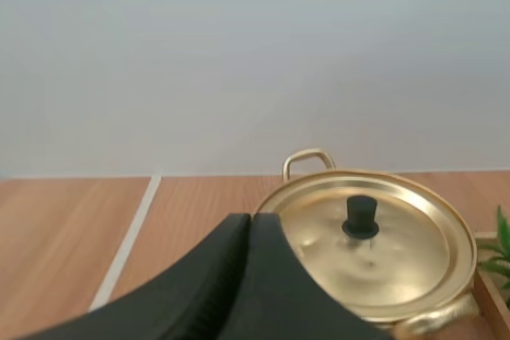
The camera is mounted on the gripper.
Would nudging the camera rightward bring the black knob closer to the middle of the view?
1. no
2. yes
2
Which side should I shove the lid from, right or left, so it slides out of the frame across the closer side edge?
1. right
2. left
2
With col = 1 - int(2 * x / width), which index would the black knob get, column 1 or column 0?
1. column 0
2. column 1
1
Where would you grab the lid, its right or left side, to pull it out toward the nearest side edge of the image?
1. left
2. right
2
